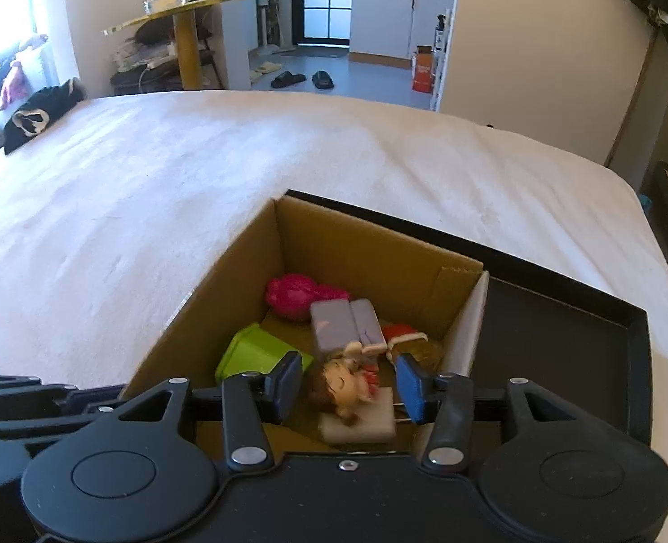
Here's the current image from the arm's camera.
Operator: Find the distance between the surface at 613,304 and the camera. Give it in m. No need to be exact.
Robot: Roughly 0.24 m.
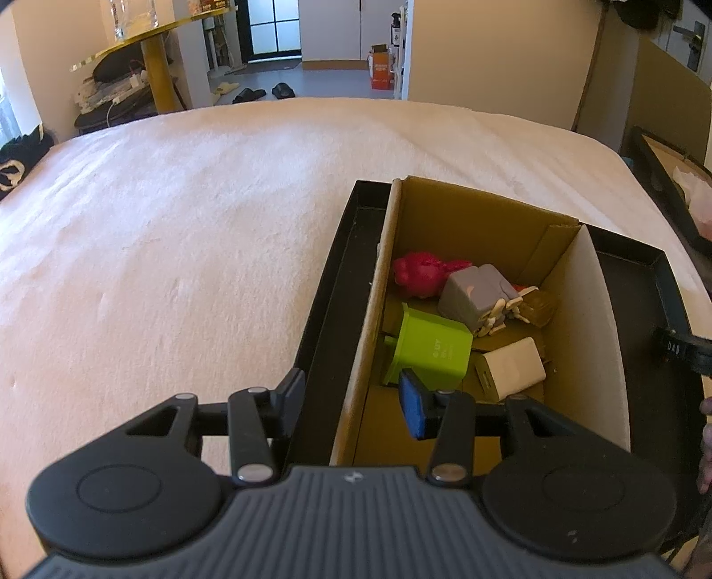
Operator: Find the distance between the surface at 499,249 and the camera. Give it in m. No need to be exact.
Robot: Roughly 0.23 m.
